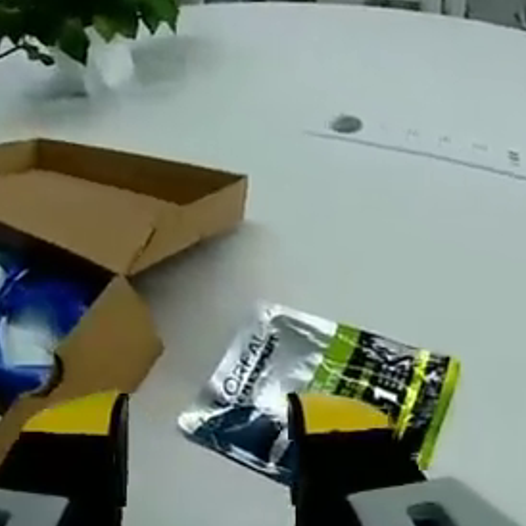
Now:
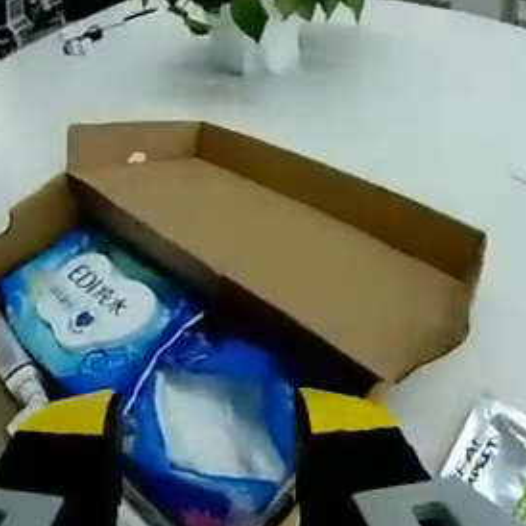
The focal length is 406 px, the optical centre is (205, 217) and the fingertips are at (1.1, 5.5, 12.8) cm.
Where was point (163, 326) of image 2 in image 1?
[3, 284]
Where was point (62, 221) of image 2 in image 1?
out of view
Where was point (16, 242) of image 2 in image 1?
out of view
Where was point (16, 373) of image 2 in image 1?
out of view
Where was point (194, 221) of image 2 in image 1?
[26, 209]
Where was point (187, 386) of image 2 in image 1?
[19, 320]
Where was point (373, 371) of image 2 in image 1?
[113, 270]
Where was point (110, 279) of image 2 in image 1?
out of view
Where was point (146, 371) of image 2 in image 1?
out of view
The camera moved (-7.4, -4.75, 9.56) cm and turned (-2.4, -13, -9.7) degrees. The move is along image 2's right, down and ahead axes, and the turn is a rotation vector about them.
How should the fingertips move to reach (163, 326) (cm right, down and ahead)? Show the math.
Match in image 1: (3, 284)
Lens distortion: noticeable, but triangulation still works here
With the camera's turn undone = (3, 284) rotated by (2.4, 13, 9.7) degrees = (102, 237)
Disparity in y = 237 − 326 = -89 px
Pixels from centre = 237 − 217 = 20 px
Depth = (focal length × move down − pixels from centre × move ahead) ÷ disparity = (406 × (-4.75) − 20 × 9.56) ÷ (-89) = (-1928.5 − 191.2) ÷ (-89) = -2119.7 ÷ (-89) = 23.8 cm
Right of the camera ≈ -2.6 cm
Down from the camera ≈ 6.6 cm
Offset = (right, down, depth) − fingertips = (-2.6, 6.6, 23.8) − (1.1, 5.5, 12.8) = (-3.7, 1.1, 11.0) cm
Between the fingers? no
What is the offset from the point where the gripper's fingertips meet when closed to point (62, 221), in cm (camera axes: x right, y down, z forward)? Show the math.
Match in image 1: out of view, so can't triangulate
Depth ≈ 34.0 cm
Right of the camera ≈ -12.6 cm
Down from the camera ≈ 0.3 cm
Offset = (right, down, depth) − fingertips = (-12.6, 0.3, 34.0) − (1.1, 5.5, 12.8) = (-13.7, -5.2, 21.2) cm
Between the fingers? no
